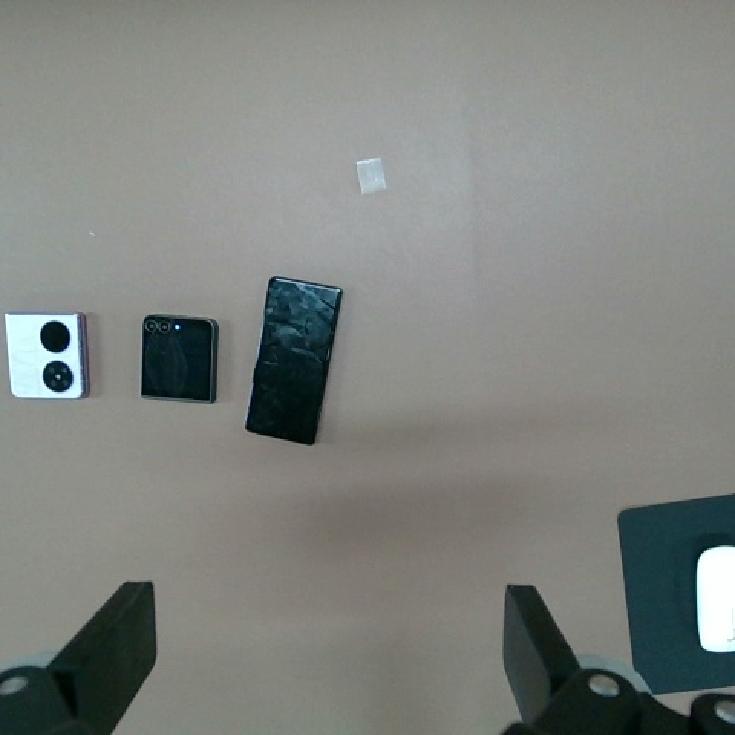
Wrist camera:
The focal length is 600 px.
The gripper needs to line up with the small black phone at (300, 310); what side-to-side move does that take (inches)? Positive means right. -2.2
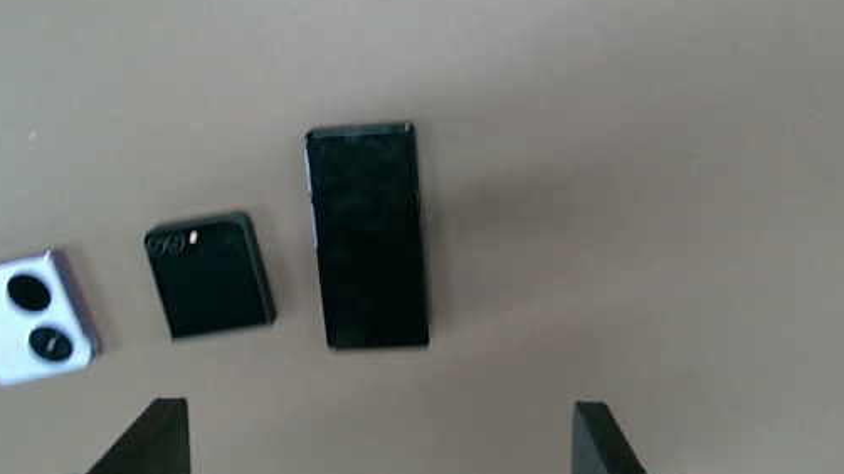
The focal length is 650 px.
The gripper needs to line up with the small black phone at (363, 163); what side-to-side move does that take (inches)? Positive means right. -1.1
